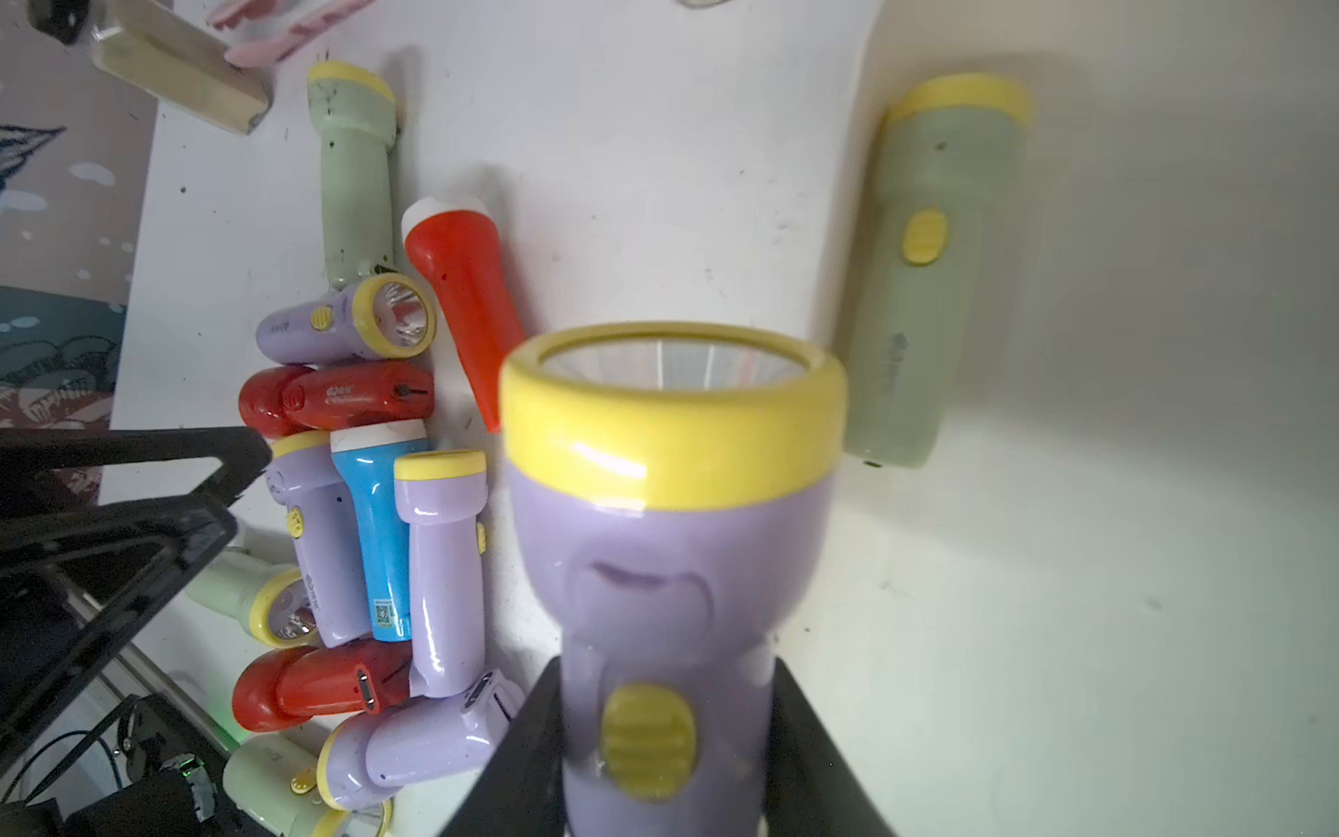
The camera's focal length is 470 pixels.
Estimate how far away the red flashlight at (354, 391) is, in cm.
29.9
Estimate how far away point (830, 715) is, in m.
0.200
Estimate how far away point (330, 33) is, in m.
0.338
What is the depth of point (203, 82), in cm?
32.8
